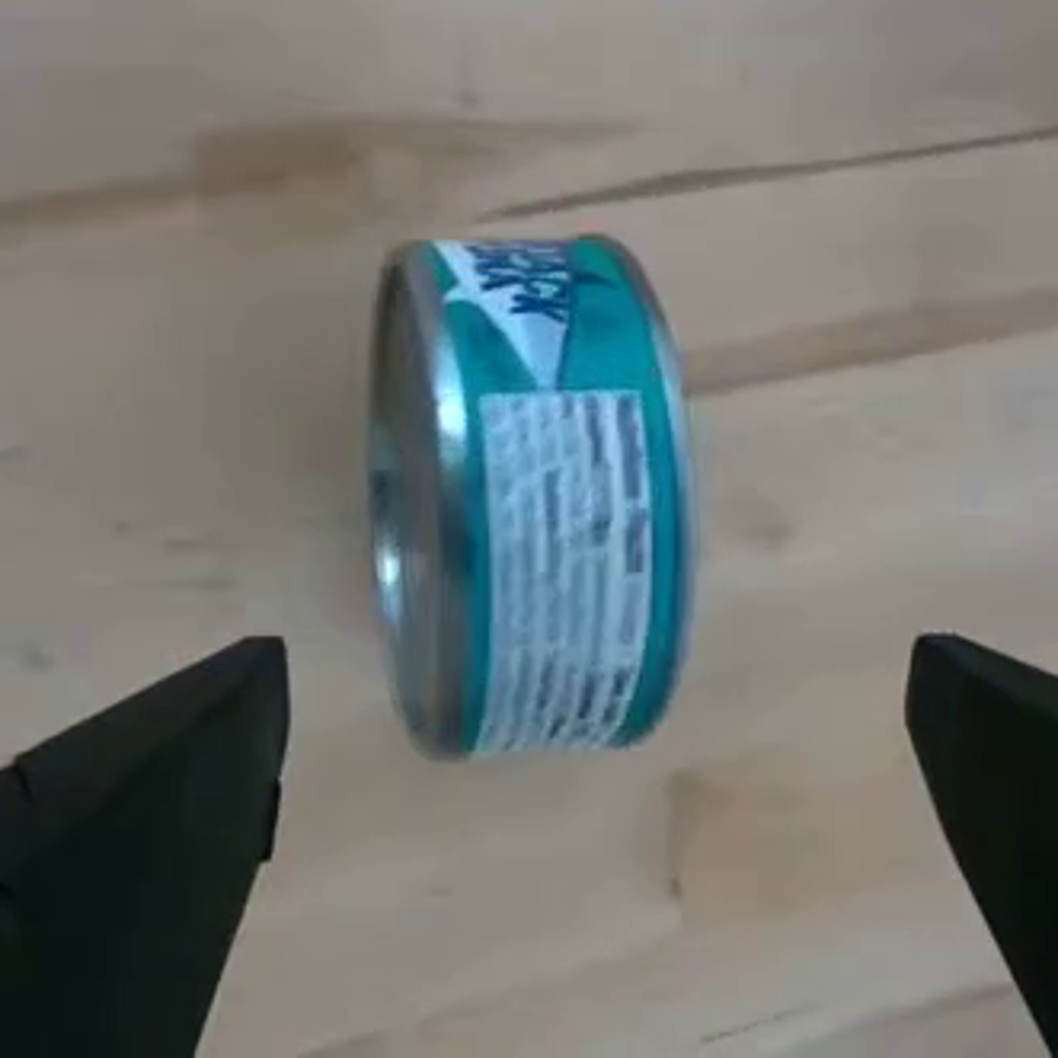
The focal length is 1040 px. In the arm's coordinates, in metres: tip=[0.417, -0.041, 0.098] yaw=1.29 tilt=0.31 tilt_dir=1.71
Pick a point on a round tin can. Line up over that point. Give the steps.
Round tin can: pixel (525, 429)
Spot straight below the gripper: (539, 603)
Error right in the image ≈ 0.000 m
Error up in the image ≈ 0.022 m
Image right, in the arm's axes = (cos(yaw), sin(yaw)) = (cos(1.29), sin(1.29)) = (0.277, 0.961)
Image up, in the arm's axes = (-sin(yaw), cos(yaw)) = (-0.961, 0.277)
Move = error right · image right + error up · image up = 0.000 · (0.277, 0.961) + 0.022 · (-0.961, 0.277) = (-0.021, 0.006) m
Target = tip + move = (0.417, -0.041) + (-0.021, 0.006) = (0.396, -0.035) m
Distance to move = √((-0.021)² + 0.006²) = 0.022 m
Lined up before the move (within 0.02 m)? 0.022 ≥ 0.02, so no
